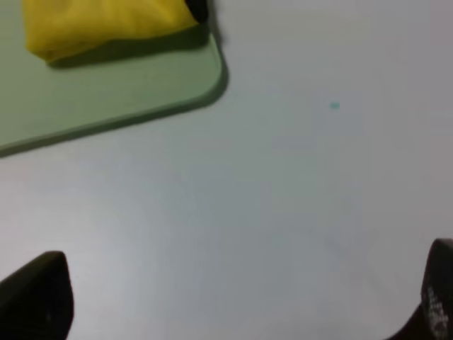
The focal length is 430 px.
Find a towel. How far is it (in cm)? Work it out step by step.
Pixel: (64, 28)
Edges: (25, 31), (178, 31)
Size in the image = 178 − 25 = 153 px
True size ≈ 12.9 cm
Distance = focal length × true size / size in the image = 430 × 12.9 / 153 = 36.3 cm
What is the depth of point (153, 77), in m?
0.39
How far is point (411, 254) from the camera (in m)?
0.32
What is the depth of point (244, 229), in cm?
33.7
